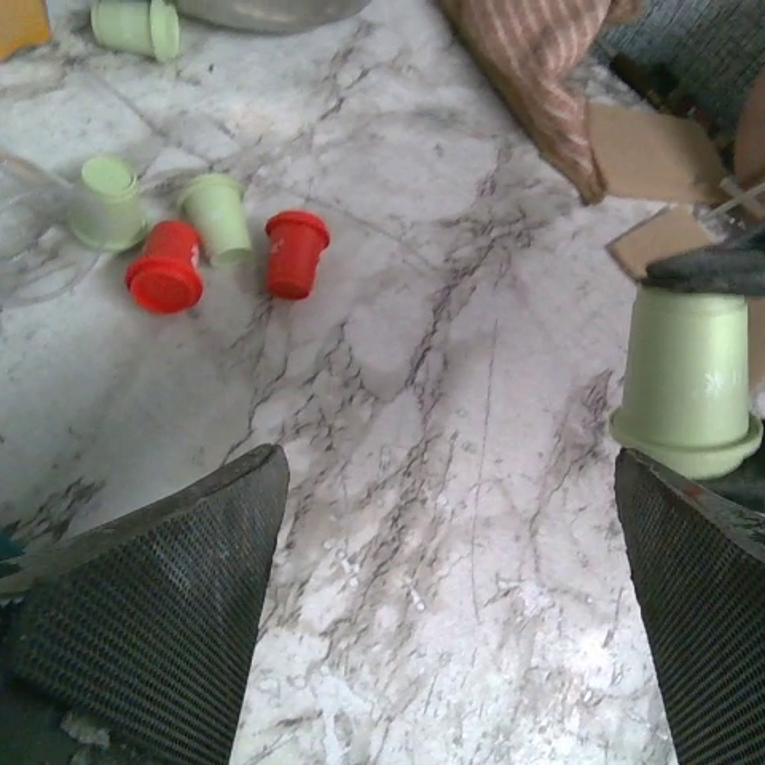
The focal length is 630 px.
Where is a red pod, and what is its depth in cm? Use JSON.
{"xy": [298, 235], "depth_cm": 34.4}
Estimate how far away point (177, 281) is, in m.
0.309
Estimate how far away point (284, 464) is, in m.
0.151
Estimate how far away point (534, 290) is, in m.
0.432
